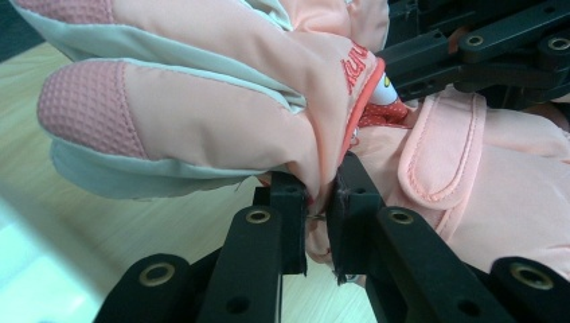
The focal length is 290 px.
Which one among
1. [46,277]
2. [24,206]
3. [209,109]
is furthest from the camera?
[24,206]

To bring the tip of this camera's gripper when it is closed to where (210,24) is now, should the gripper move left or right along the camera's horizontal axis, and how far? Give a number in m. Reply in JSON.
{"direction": "left", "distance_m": 0.029}

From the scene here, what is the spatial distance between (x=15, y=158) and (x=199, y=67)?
1.106ft

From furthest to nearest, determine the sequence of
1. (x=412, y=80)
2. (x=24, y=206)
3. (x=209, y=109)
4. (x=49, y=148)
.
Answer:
1. (x=49, y=148)
2. (x=24, y=206)
3. (x=412, y=80)
4. (x=209, y=109)

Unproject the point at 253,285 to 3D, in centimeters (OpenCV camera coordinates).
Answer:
(-0.5, 2.2, 5.1)

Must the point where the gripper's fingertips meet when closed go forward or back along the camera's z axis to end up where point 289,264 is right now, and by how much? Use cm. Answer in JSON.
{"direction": "back", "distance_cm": 3.1}

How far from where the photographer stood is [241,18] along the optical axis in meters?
0.076

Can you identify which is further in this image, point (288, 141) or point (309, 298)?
point (309, 298)

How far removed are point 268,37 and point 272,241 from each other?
5.2 centimetres

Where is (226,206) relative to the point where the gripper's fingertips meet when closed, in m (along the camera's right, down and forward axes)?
(-0.073, 0.043, 0.204)

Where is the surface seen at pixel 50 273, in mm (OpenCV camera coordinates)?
(-206, 100, 255)

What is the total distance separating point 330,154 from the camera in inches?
3.28

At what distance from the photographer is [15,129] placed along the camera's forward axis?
31.2 centimetres

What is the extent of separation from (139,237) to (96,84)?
25.6 cm

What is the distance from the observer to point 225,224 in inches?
12.10

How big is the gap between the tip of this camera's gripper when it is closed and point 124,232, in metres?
0.249

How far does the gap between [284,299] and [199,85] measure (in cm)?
26.0

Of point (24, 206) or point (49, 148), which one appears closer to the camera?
point (24, 206)

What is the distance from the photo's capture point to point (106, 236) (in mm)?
280

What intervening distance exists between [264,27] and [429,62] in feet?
0.275

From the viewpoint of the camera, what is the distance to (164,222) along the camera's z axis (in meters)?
0.296

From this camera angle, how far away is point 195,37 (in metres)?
0.074

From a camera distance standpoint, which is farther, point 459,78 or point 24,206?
point 24,206

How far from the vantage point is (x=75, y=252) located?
0.268 metres

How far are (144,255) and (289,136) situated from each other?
261 millimetres

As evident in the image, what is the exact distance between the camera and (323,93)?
0.261 ft

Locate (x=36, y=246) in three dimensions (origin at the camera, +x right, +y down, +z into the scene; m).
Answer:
(-0.224, 0.078, 0.263)
